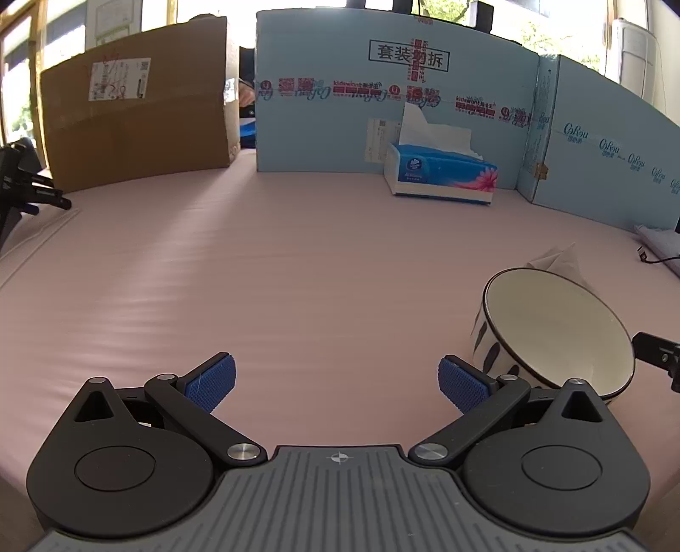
point [424, 180] camera distance - 39.1 cm
sensor-to-point [292, 144] distance - 45.0 cm
depth of point [123, 157] - 44.1 cm
more remote of point [395, 31] and point [292, 319] - point [395, 31]
sensor-to-point [228, 39] distance - 36.7 cm
